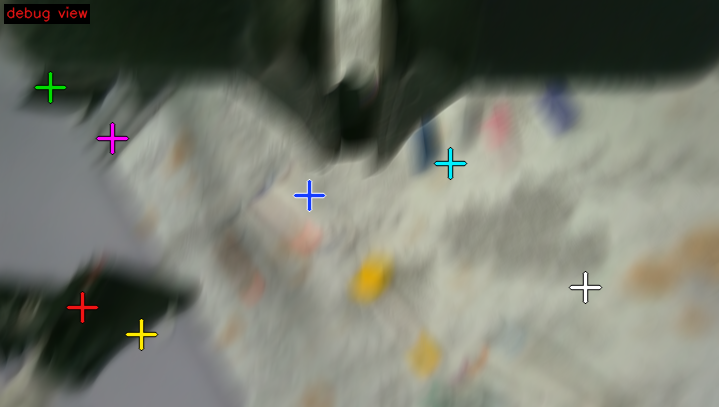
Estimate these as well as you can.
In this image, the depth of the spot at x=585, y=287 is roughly 32.0 centimetres.
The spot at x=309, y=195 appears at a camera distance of 44.1 centimetres.
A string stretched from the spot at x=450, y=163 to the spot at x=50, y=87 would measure 38.9 centimetres.
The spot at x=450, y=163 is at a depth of 34.4 centimetres.
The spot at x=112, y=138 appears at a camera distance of 65.3 centimetres.
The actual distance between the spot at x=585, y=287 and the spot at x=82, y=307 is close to 42.0 centimetres.
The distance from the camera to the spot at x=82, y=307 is 34.2 centimetres.
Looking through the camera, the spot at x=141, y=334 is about 37.4 centimetres away.
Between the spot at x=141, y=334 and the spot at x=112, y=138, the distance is 41.8 centimetres.
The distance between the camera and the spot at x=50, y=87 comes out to 38.0 centimetres.
